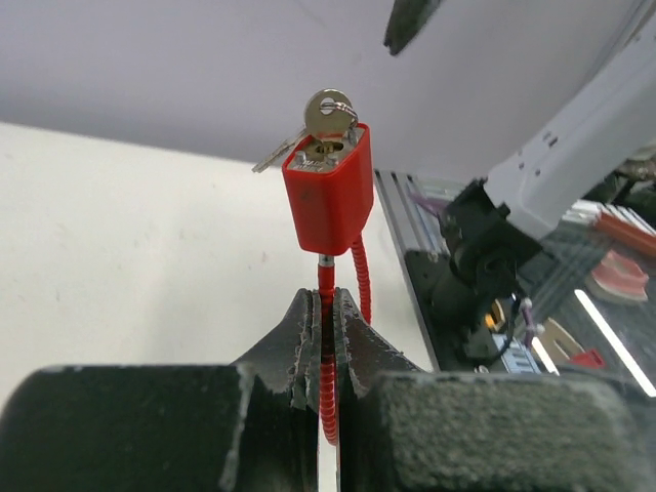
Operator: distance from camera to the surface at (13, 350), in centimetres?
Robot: 30.5cm
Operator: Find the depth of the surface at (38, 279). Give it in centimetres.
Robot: 35.8cm
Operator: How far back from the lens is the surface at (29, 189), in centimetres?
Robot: 44.3cm
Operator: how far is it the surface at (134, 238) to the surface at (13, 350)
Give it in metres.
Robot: 0.153m
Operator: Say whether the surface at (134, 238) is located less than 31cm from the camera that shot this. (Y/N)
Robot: N
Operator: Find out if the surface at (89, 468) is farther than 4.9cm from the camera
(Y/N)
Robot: N
